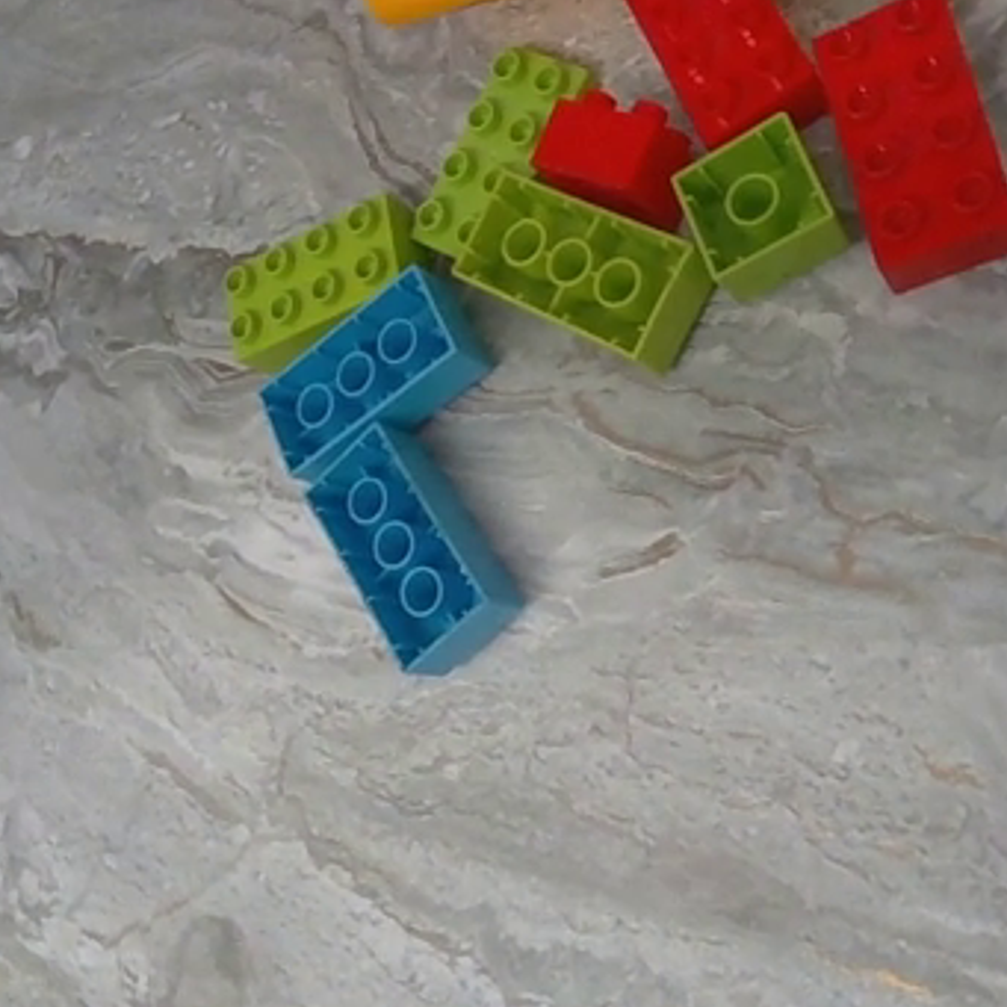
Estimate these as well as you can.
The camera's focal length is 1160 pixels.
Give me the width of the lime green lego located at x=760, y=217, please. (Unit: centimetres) I'd say 3.2 centimetres.
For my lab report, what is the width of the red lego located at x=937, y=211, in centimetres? Maybe 3.1 centimetres.
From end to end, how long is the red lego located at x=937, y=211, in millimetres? 66 millimetres end to end.
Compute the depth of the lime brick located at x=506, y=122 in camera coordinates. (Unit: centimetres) Around 33.3 centimetres.
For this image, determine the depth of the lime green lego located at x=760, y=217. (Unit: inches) I'd say 11.3 inches.
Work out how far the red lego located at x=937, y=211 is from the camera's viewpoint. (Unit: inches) Somewhere near 10.1 inches.
